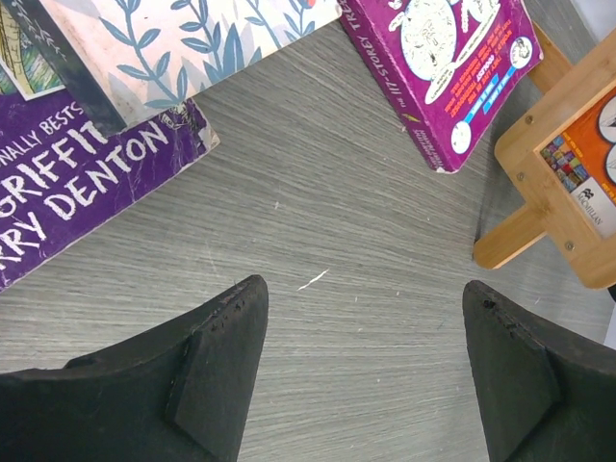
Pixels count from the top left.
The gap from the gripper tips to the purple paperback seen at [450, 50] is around 19 cm.
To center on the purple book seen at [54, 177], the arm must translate left.
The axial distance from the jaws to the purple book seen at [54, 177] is 3 cm.
